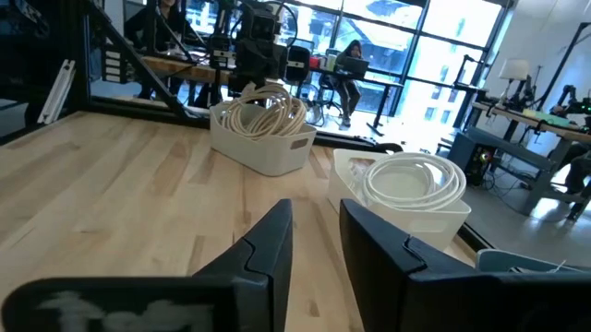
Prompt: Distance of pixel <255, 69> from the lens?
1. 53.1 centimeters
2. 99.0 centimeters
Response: 1

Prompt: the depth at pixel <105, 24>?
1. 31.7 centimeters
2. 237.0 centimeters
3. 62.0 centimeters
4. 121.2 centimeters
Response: 3

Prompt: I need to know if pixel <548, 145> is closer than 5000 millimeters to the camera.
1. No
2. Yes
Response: 2

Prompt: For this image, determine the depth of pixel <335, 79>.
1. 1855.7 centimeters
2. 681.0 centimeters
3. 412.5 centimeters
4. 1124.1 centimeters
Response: 3

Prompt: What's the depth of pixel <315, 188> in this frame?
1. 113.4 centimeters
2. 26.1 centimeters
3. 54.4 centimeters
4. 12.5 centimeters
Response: 3

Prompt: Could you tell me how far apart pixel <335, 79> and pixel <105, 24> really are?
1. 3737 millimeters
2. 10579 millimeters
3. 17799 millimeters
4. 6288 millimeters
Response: 1

